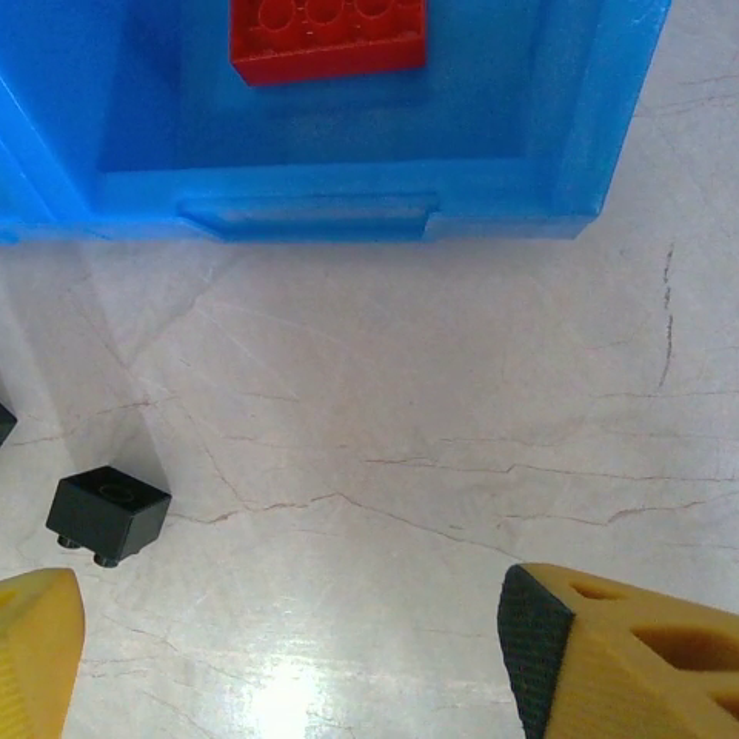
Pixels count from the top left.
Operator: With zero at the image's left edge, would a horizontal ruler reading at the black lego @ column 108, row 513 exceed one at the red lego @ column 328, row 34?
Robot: no
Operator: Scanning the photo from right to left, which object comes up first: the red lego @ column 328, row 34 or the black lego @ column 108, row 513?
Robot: the red lego
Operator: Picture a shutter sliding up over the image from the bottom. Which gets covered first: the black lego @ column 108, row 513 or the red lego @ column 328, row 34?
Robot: the black lego
